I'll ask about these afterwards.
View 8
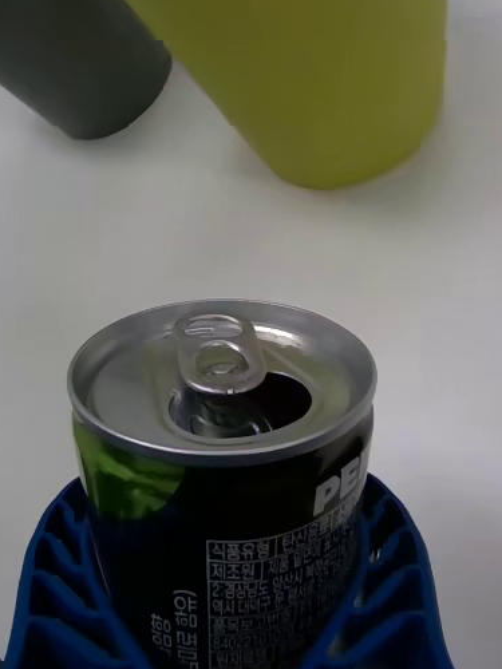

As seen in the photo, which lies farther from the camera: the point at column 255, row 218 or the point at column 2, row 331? The point at column 2, row 331.
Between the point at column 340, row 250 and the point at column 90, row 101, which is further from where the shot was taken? The point at column 90, row 101.
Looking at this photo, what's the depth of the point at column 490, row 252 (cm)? Approx. 34.4cm.
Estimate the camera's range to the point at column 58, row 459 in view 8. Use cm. Approx. 42.0cm.
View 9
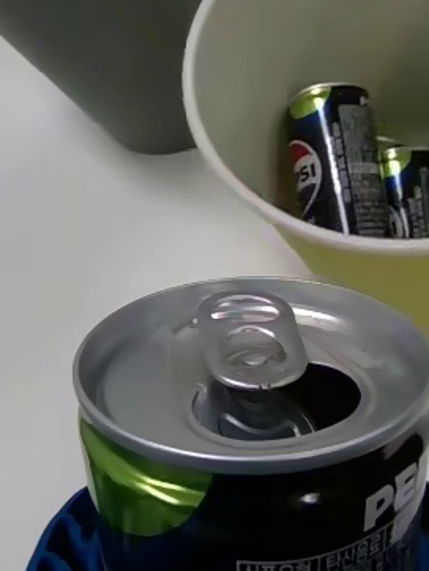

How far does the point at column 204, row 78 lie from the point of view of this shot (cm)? Approx. 31.0cm.
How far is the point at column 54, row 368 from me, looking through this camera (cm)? Approx. 51.7cm.
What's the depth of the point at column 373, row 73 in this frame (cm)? Approx. 39.9cm.
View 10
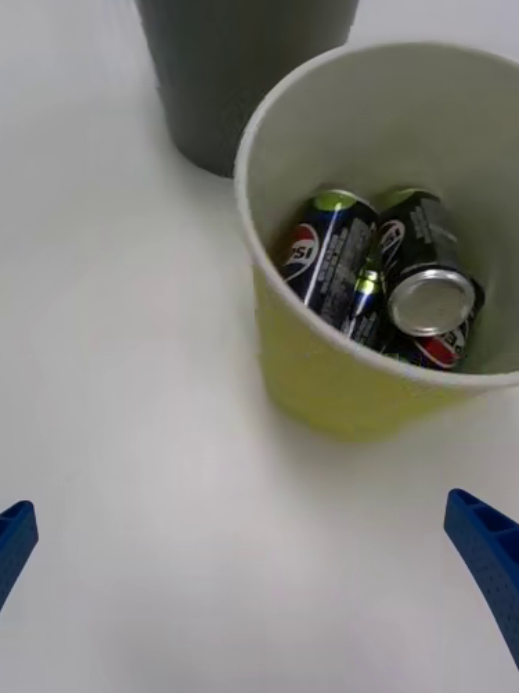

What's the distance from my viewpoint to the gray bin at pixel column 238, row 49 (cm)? Approx. 39.9cm.
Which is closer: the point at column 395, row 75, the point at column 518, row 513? The point at column 395, row 75.
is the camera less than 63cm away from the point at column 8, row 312 Yes.
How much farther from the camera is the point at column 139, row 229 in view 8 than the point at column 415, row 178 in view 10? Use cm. 7.5cm.
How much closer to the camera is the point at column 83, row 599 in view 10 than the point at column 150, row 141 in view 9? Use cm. 15.8cm.
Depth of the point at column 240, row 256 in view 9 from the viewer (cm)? Approx. 50.1cm.
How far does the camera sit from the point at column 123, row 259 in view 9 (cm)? Approx. 53.5cm.
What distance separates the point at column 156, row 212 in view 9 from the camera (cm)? Approx. 54.1cm.
